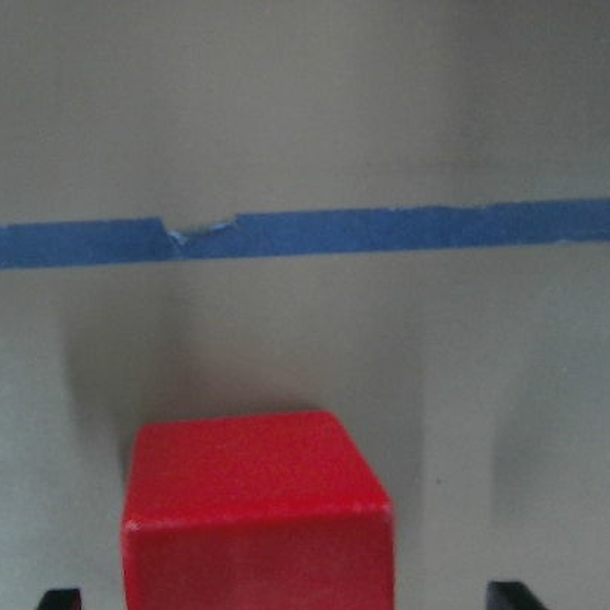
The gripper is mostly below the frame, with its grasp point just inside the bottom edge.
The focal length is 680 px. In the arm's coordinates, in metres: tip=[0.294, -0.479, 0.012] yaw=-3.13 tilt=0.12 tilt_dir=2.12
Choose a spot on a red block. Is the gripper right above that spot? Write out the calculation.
Red block: pixel (257, 532)
Where the gripper would land: (281, 606)
Error right in the picture ≈ -0.009 m
Error up in the picture ≈ 0.036 m
Picture right, in the arm's axes = (cos(yaw), sin(yaw)) = (cos(-3.13), sin(-3.13)) = (-1.000, -0.012)
Picture up, in the arm's axes = (-sin(yaw), cos(yaw)) = (0.012, -1.000)
Move = error right × picture right + error up × picture up = -0.009 × (-1.000, -0.012) + 0.036 × (0.012, -1.000) = (0.009, -0.036) m
New position = tip + move = (0.294, -0.479) + (0.009, -0.036) = (0.303, -0.515) m
Length of the move = √(0.009² + (-0.036)²) = 0.037 m
Lined up (within 0.02 m)? 0.037 ≥ 0.02, so no
